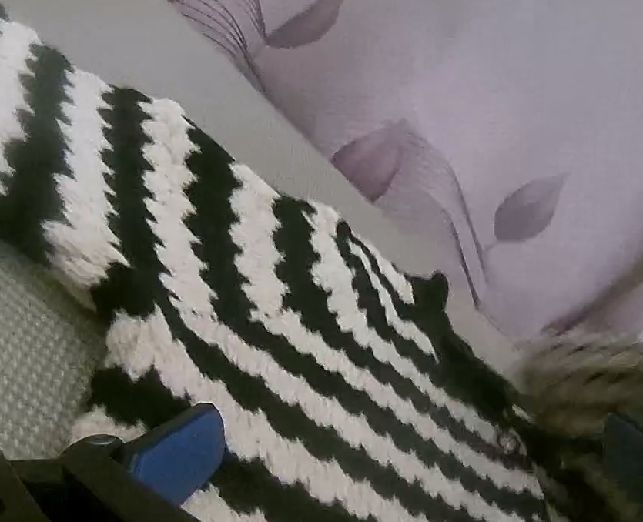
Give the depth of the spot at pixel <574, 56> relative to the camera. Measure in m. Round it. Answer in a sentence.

Seen from the camera, the spot at pixel <574, 56> lies at a depth of 0.45 meters.

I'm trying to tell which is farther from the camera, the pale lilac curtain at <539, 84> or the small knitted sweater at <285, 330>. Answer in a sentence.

Seen from the camera, of the pale lilac curtain at <539, 84> and the small knitted sweater at <285, 330> the further one is the pale lilac curtain.

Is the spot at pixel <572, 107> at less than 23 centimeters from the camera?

no

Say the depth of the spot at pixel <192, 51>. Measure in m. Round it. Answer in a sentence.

In camera coordinates, the spot at pixel <192, 51> has a depth of 0.40 meters.

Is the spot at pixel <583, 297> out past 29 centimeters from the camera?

yes

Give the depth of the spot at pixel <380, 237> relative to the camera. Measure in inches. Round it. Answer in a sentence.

In camera coordinates, the spot at pixel <380, 237> has a depth of 18 inches.

